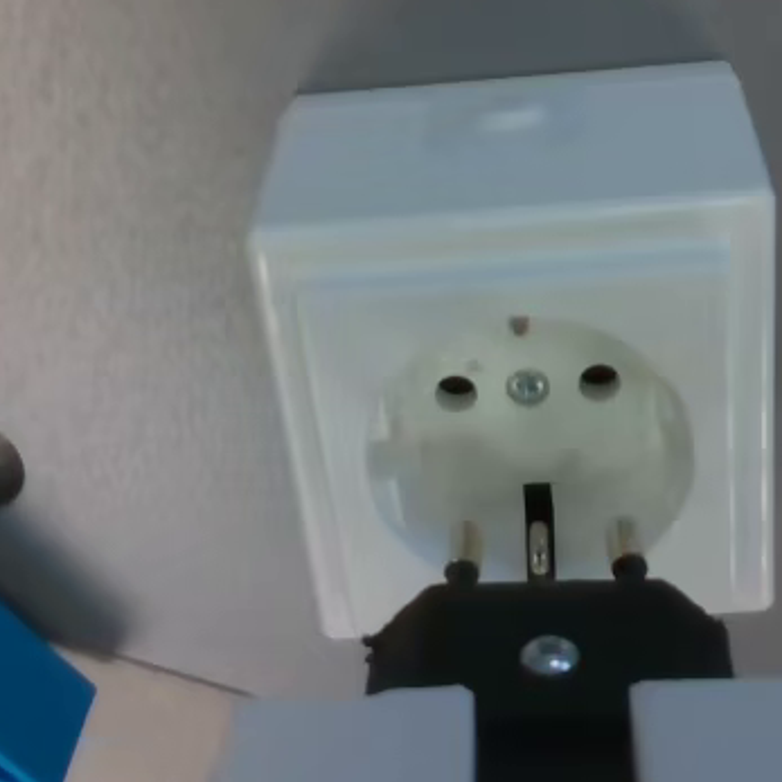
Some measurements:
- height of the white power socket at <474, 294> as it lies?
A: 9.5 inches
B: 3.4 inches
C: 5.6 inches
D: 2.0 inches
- D
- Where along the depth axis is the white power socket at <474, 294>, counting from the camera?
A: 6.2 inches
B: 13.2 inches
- A
